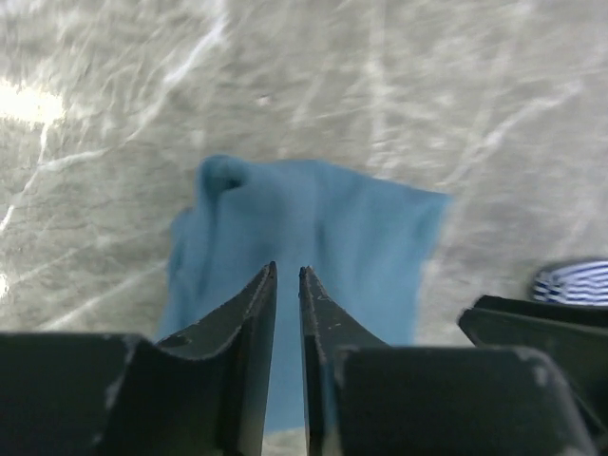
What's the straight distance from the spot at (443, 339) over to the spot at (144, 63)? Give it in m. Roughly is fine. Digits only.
0.34
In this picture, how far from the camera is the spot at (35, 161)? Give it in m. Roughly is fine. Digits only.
0.17
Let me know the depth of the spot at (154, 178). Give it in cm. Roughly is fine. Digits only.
20
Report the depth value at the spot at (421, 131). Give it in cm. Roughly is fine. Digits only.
29
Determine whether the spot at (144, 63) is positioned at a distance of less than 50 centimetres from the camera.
Yes
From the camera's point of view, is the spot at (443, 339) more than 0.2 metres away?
Yes
